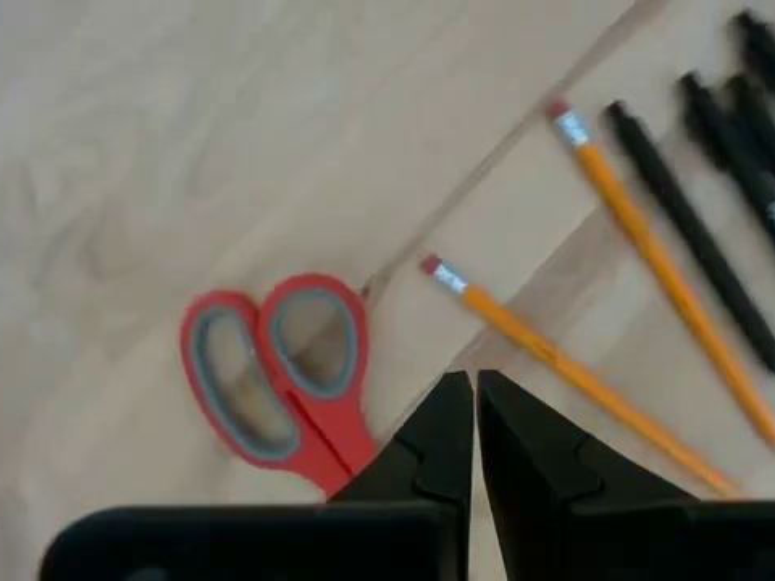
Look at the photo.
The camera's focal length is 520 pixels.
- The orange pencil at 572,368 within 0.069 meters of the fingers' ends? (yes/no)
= No
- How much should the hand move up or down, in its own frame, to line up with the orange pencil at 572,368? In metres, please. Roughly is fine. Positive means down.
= 0.05
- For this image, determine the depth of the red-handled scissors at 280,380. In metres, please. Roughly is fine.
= 0.19
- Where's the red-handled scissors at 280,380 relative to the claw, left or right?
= left
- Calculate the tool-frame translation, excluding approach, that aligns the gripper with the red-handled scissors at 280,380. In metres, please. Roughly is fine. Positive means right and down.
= -0.06, 0.04
